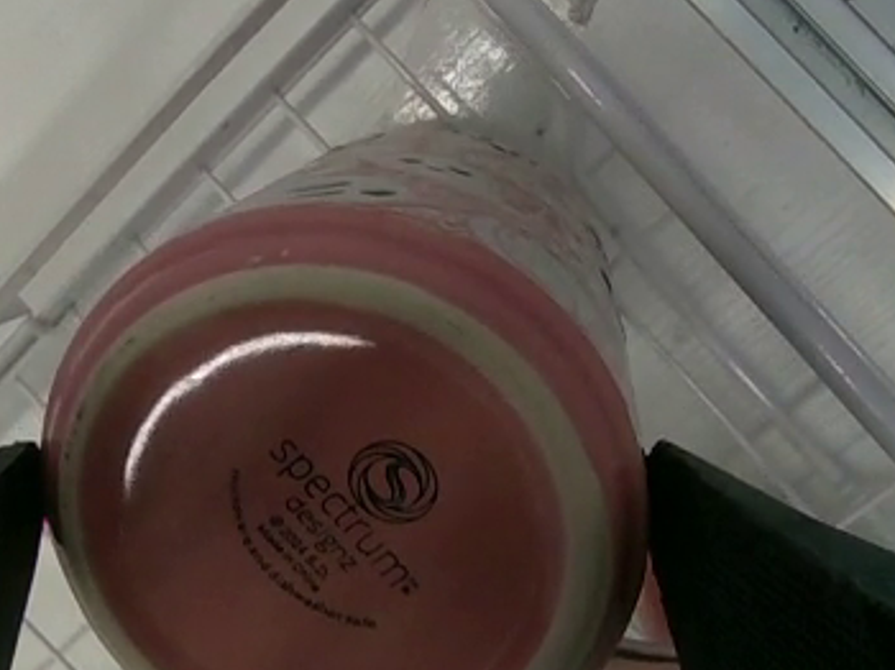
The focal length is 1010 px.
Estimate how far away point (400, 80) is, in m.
0.28
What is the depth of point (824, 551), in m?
0.09
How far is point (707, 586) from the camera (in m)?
0.12
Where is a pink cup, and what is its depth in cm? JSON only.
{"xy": [351, 438], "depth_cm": 12.2}
